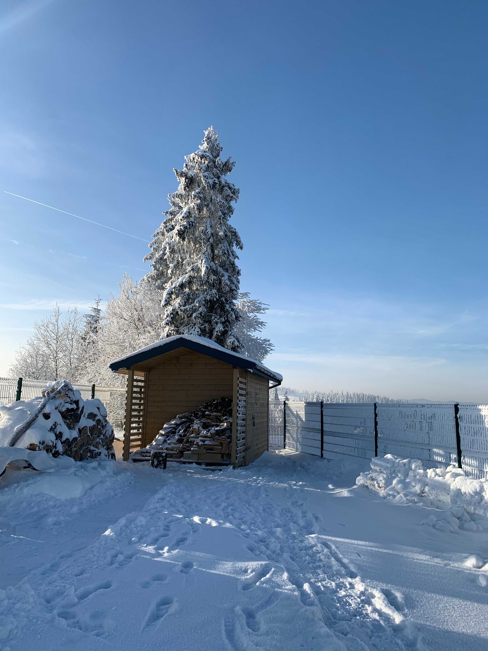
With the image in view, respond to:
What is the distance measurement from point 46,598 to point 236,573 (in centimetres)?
157

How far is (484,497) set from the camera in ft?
17.9

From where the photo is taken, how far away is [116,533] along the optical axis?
450 centimetres

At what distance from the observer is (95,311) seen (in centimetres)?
4200

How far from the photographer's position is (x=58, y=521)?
5117 mm

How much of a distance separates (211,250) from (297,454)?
31.7 feet

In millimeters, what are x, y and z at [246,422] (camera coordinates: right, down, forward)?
(62, 2760, 11039)

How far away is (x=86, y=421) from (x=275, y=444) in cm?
1101

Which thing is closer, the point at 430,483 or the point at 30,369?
the point at 430,483

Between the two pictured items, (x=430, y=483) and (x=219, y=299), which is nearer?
(x=430, y=483)

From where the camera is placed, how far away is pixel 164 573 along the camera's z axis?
3492mm

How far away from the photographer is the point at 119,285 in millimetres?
22766

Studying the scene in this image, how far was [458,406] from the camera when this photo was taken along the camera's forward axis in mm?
7000

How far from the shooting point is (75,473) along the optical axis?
22.9 feet

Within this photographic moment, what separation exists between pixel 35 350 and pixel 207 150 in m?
21.0

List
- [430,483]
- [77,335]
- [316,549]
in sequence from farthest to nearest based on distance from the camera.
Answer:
[77,335] > [430,483] > [316,549]

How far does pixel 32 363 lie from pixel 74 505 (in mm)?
28343

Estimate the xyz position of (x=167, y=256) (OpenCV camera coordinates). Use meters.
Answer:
(-3.62, -3.26, 18.19)

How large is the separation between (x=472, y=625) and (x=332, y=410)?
9.36 m

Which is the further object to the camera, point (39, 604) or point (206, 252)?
point (206, 252)

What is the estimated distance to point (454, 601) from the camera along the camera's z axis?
319 cm

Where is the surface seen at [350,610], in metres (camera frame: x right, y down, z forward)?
(0.84, 2.25, 3.06)

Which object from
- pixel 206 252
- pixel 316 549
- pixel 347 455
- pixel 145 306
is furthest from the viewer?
pixel 145 306
